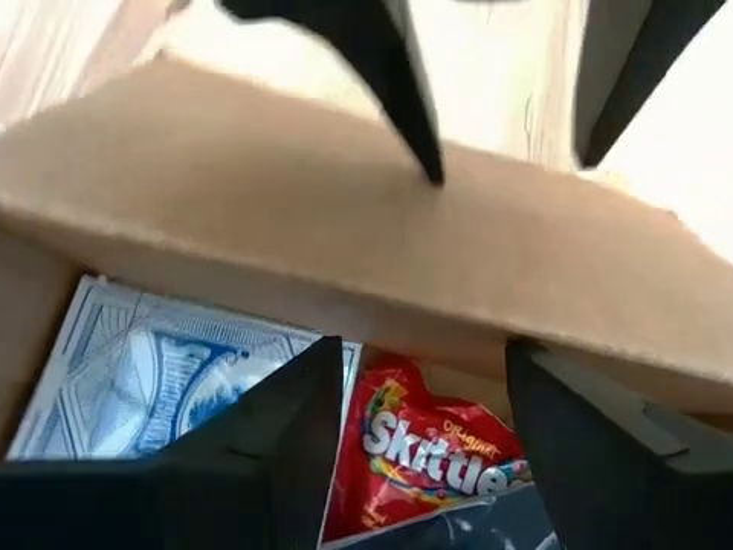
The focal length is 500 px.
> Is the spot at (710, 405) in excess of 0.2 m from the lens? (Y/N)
N
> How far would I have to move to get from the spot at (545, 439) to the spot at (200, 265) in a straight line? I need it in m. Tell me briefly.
0.073 m
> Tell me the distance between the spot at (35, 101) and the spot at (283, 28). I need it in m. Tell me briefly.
Estimated: 0.101 m.
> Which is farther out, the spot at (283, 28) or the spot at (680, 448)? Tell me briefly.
Probably the spot at (283, 28).
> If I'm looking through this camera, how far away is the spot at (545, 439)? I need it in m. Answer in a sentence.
Its depth is about 0.087 m.
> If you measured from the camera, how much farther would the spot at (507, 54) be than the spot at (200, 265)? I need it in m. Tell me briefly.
Approximately 0.120 m.
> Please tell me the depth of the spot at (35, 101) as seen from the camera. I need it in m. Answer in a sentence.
That's 0.194 m.
